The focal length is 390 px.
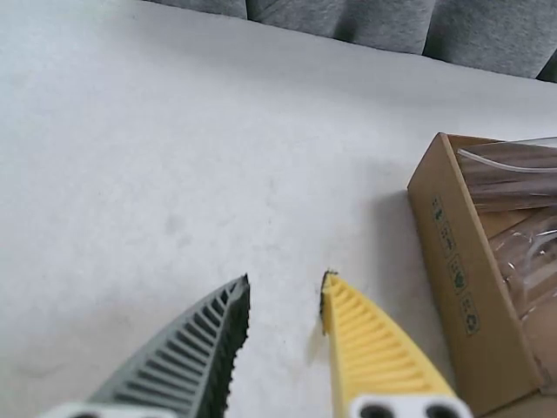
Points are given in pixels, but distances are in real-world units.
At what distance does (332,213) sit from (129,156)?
4.97 inches

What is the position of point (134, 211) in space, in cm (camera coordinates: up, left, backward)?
(-0.2, 7.5, -21.3)

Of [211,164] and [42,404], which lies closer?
[42,404]

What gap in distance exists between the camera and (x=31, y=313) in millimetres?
174

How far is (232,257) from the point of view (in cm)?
20.9

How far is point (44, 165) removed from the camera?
0.219 m

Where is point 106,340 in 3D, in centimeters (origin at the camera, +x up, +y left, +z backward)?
(-5.8, 7.4, -17.5)

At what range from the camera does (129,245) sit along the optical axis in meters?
0.201

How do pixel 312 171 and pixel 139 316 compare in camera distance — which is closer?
pixel 139 316

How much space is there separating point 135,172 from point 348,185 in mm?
132

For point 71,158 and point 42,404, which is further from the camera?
point 71,158

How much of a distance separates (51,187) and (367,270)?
17.8 centimetres

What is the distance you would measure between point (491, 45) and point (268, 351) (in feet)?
1.234

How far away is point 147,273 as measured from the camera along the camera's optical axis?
195mm

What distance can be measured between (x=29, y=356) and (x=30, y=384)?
1.1 cm

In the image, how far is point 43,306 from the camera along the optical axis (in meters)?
0.177

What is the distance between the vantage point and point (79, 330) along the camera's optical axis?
17.4 centimetres

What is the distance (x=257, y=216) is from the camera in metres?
0.227

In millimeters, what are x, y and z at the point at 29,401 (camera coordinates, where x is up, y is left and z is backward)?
(-77, 97, -156)

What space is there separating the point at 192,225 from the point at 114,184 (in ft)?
0.165

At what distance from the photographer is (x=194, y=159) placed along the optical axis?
9.49 inches
